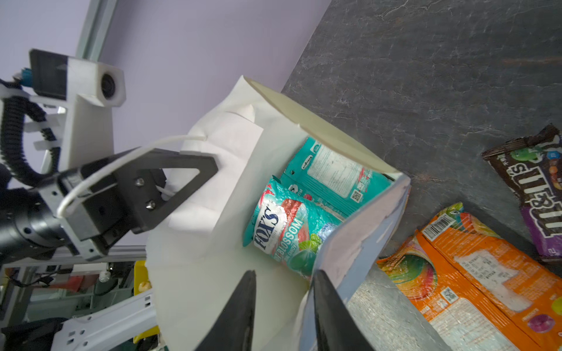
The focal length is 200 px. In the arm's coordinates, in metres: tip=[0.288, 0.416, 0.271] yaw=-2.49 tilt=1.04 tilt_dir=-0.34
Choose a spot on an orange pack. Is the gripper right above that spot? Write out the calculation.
Orange pack: pixel (469, 322)
Going straight down, the gripper lands at: (405, 260)
Gap right in the image: about 0.051 m
Gap up in the image: about -0.052 m
Image right, in the arm's axes = (cos(yaw), sin(yaw)) = (cos(-2.49), sin(-2.49)) = (-0.795, -0.606)
Image up, in the arm's axes = (-sin(yaw), cos(yaw)) = (0.606, -0.795)
Move = gap right * image right + gap up * image up = 0.051 * (-0.795, -0.606) + (-0.052) * (0.606, -0.795) = (-0.072, 0.010) m
Goal = tip + move = (0.288, 0.416) + (-0.072, 0.010) = (0.216, 0.426) m
Distance to move = sqrt((-0.072)^2 + 0.010^2) = 0.073 m
Lined up (within 0.02 m)? 0.073 >= 0.02, so no
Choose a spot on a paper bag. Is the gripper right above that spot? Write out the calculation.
Paper bag: pixel (254, 130)
Going straight down, the gripper lands at: (405, 260)
Gap right in the image: about -0.059 m
Gap up in the image: about 0.111 m
Image right, in the arm's axes = (cos(yaw), sin(yaw)) = (cos(-2.49), sin(-2.49)) = (-0.795, -0.606)
Image up, in the arm's axes = (-sin(yaw), cos(yaw)) = (0.606, -0.795)
Move = gap right * image right + gap up * image up = -0.059 * (-0.795, -0.606) + 0.111 * (0.606, -0.795) = (0.114, -0.052) m
Goal = tip + move = (0.288, 0.416) + (0.114, -0.052) = (0.402, 0.364) m
Distance to move = sqrt(0.114^2 + (-0.052)^2) = 0.125 m
Lined up (within 0.02 m)? 0.125 >= 0.02, so no
